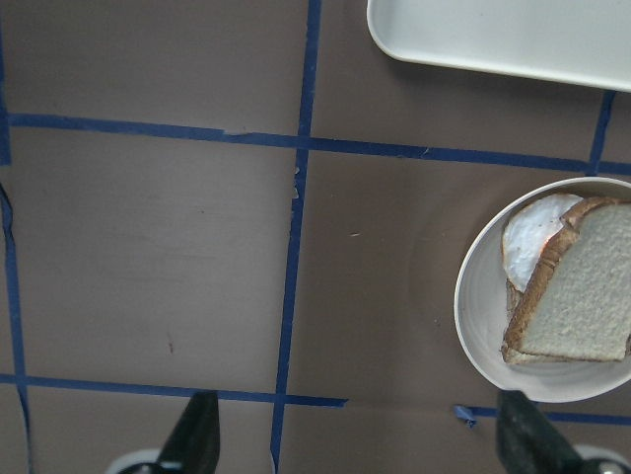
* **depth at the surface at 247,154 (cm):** 37.1
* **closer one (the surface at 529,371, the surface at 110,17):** surface at 110,17
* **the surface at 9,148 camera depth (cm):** 36.7
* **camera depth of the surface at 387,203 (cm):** 38.4
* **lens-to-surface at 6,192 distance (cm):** 37.6
